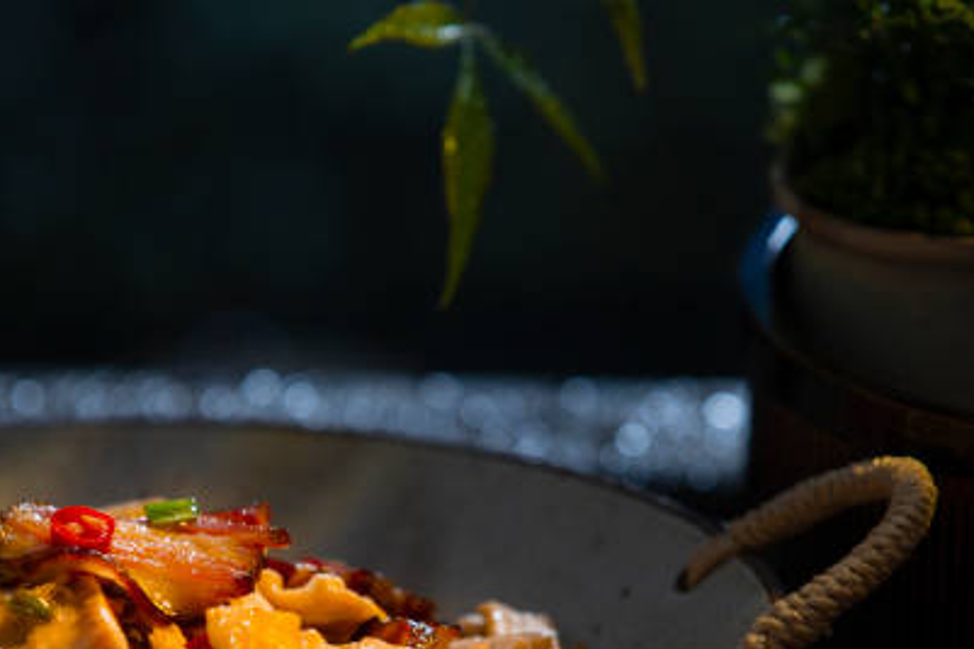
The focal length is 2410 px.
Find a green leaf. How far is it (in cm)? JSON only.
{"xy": [465, 166], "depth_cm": 72.0}
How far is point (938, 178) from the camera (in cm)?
69.7
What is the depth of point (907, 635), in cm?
68.5
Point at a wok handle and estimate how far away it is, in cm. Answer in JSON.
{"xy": [836, 579], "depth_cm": 61.4}
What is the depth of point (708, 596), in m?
0.68
